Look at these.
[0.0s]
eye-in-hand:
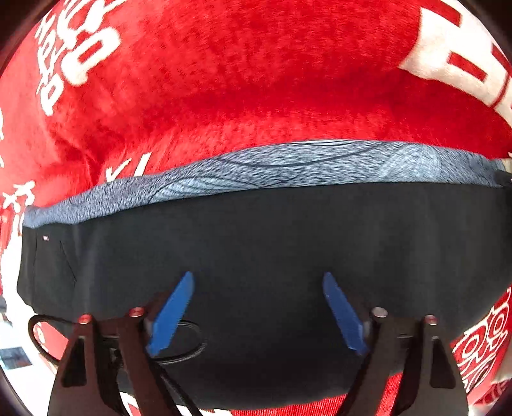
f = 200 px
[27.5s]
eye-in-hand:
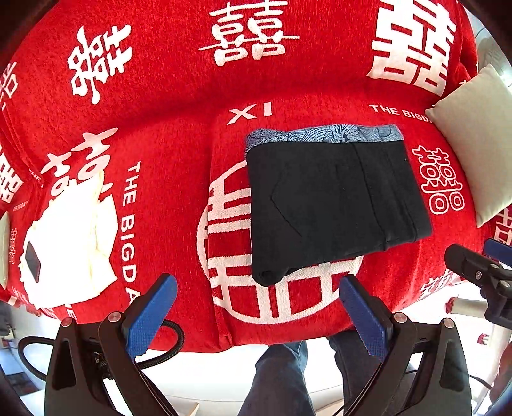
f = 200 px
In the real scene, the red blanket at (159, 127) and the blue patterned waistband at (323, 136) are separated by 382 mm, point to point.
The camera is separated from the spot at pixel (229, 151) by 383 mm.
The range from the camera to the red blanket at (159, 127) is 409 mm.
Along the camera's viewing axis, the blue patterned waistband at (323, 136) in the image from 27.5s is 269 mm out.
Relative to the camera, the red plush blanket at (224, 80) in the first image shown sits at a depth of 123 mm.
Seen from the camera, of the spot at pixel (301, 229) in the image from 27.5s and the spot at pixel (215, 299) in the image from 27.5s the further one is the spot at pixel (215, 299) in the image from 27.5s.
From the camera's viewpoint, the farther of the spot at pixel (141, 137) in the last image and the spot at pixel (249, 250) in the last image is the spot at pixel (141, 137) in the last image.
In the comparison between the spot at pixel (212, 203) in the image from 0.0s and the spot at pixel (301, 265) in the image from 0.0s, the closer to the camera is the spot at pixel (301, 265) in the image from 0.0s.
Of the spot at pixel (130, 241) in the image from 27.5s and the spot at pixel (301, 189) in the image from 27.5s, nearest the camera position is the spot at pixel (301, 189) in the image from 27.5s.
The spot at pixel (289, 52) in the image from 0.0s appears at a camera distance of 98 mm.
